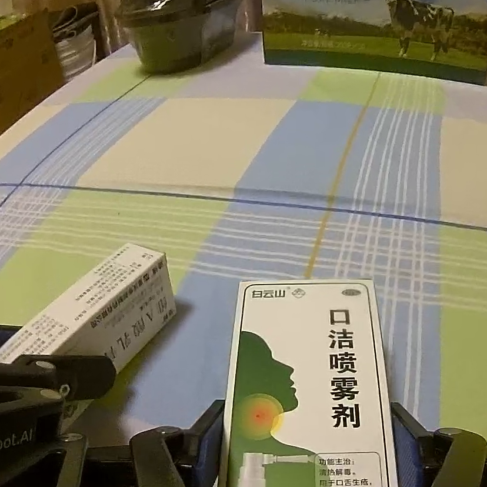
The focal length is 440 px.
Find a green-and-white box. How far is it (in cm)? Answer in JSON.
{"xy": [309, 460], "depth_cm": 11.9}
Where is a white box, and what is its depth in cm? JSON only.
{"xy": [123, 301], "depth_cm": 19.1}
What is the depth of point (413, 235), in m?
0.274
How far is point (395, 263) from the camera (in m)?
0.257
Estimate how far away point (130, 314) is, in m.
0.197
